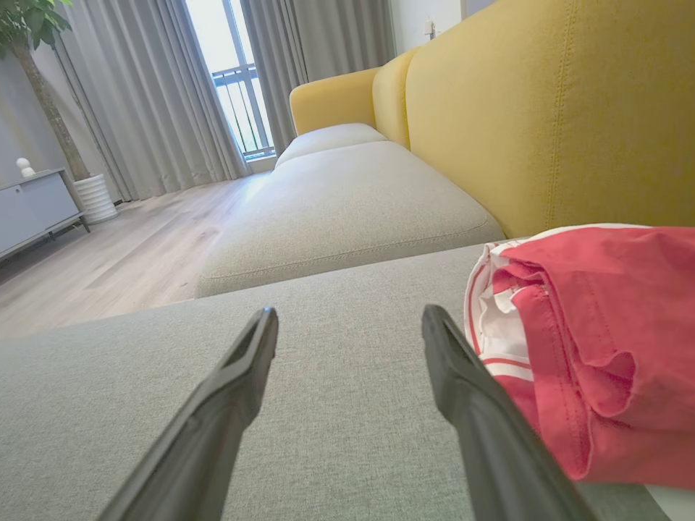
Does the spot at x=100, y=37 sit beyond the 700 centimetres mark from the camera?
No.

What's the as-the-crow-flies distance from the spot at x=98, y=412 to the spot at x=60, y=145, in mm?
Straight line: 3531 millimetres.

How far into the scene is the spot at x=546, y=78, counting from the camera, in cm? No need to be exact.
The depth is 49 centimetres.

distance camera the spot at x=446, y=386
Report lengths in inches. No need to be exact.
3 inches.

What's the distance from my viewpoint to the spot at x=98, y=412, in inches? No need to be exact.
Depth: 10 inches.

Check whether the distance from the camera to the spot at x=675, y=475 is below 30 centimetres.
Yes.

